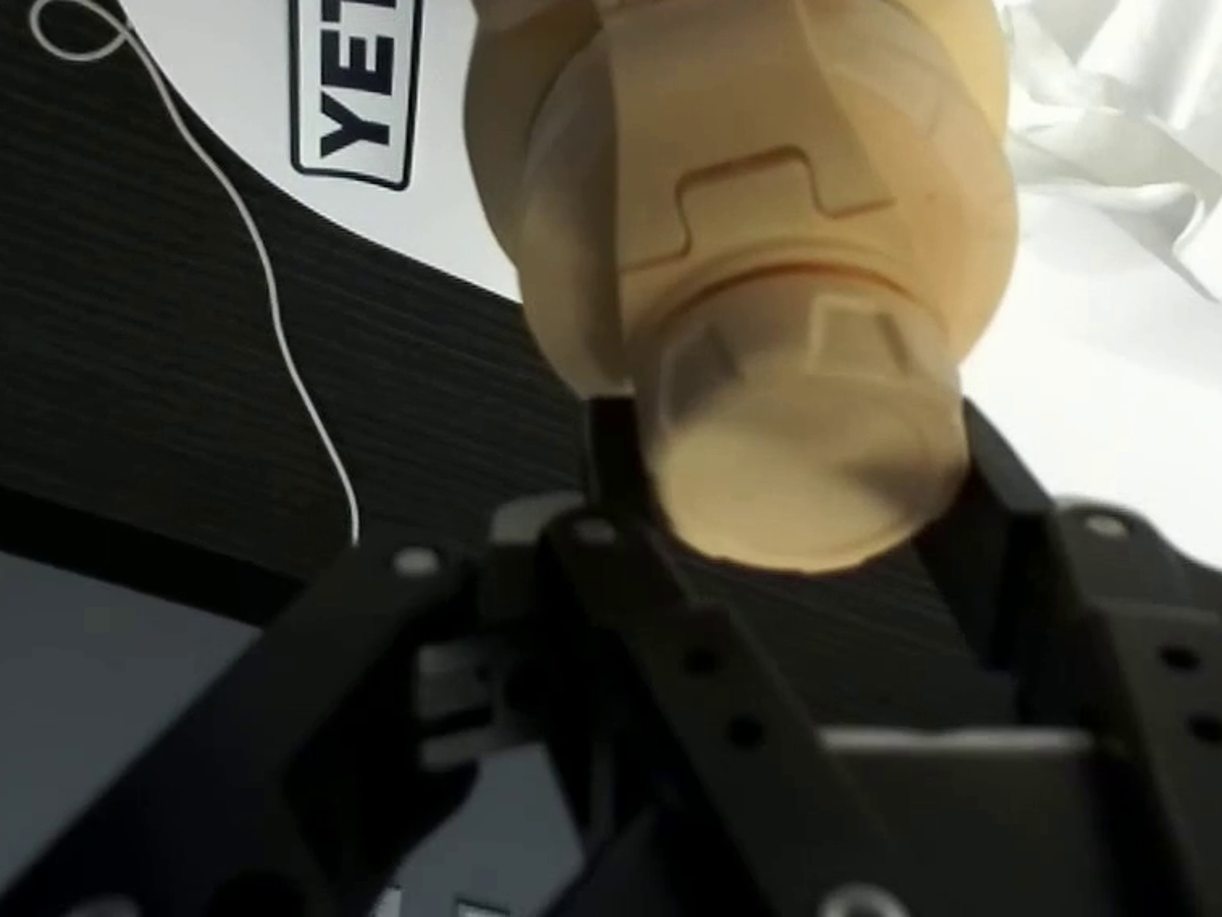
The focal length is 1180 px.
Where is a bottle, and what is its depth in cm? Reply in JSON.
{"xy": [738, 96], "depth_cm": 14.8}
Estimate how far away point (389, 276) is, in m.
1.29
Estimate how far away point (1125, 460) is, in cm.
50.2
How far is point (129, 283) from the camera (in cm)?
129.4
